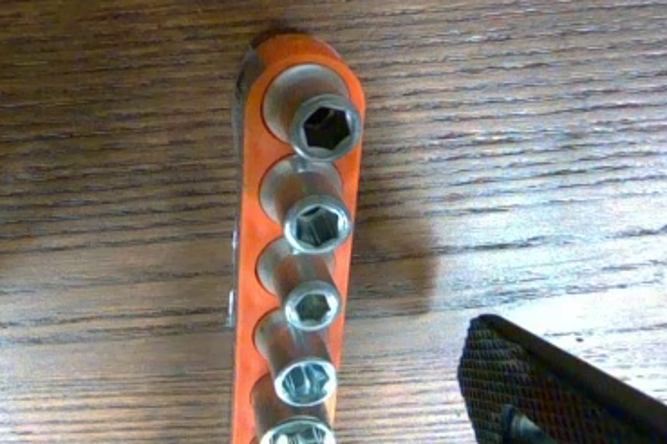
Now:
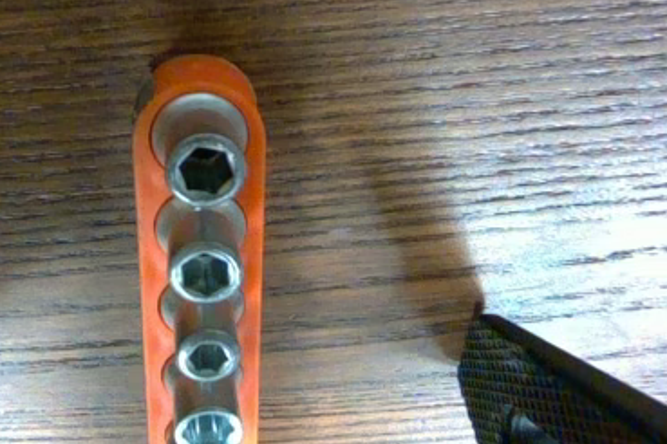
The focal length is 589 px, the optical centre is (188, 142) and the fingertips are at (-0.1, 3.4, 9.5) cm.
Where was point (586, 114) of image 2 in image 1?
[645, 93]
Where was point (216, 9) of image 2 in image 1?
out of view
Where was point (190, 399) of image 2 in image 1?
[286, 352]
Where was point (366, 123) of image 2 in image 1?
[444, 100]
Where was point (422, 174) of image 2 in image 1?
[493, 148]
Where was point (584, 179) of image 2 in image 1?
[642, 154]
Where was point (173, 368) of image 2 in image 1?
[270, 321]
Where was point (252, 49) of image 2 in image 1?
[344, 29]
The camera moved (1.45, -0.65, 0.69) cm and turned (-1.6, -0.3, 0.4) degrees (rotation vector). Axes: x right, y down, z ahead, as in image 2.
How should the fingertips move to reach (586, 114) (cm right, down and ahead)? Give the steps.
Same point in image 1: (645, 93)
Lens distortion: small
Without the rotation = (645, 93) rotated by (1.6, 0.3, -0.4) degrees = (651, 73)
Shift in x = 651 - 586 = 65 px
Pixels from centre = 651 - 188 = 463 px
Depth = (focal length * move right - pixels from centre * move ahead) / shift = (589 * 1.45 - 463 * 0.69) / 65 = (854.05 - 319.47) / 65 = 534.58 / 65 = 8.2 cm
Right of the camera = (x - centre x) * depth / focal length = (586 - 188) * 8.2 / 589 = 5.5 cm
Down from the camera = (y - centre y) * depth / focal length = (114 - 142) * 8.2 / 589 = -0.4 cm
Offset = (right, down, depth) - fingertips = (5.5, -0.4, 8.2) - (-0.1, 3.4, 9.5) = (5.6, -3.8, -1.3) cm
Between the fingers? no
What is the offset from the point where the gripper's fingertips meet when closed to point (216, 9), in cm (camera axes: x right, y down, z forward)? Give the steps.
Same point in image 1: out of view, so can't triangulate
Estimated depth ≈ 7.6 cm
Right of the camera = (x - centre x) * depth / focal length = (216 - 188) * 7.6 / 589 = 0.4 cm
Down from the camera = (y - centre y) * depth / focal length = (9 - 142) * 7.6 / 589 = -1.7 cm
Offset = (right, down, depth) - fingertips = (0.4, -1.7, 7.6) - (-0.1, 3.4, 9.5) = (0.5, -5.1, -1.9) cm
Between the fingers? no
